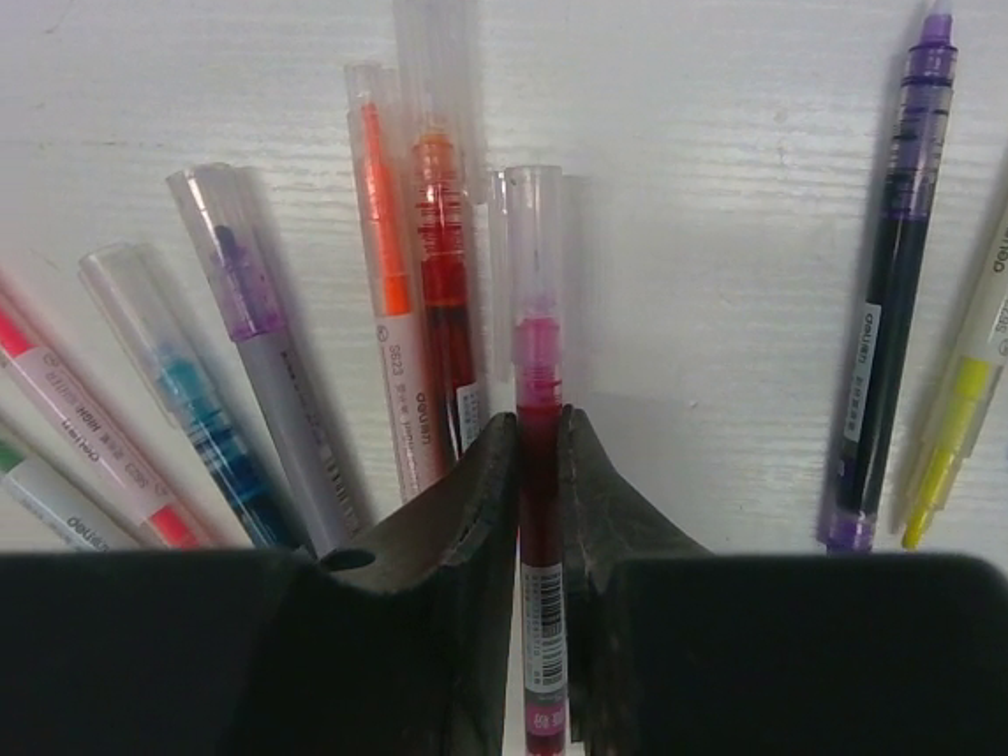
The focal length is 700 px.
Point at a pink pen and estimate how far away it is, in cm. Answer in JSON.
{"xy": [36, 367], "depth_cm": 16.1}
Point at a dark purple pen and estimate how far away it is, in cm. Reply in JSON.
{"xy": [927, 78], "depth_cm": 13.8}
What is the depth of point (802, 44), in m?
0.143
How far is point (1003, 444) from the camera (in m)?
0.153
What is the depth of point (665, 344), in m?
0.155
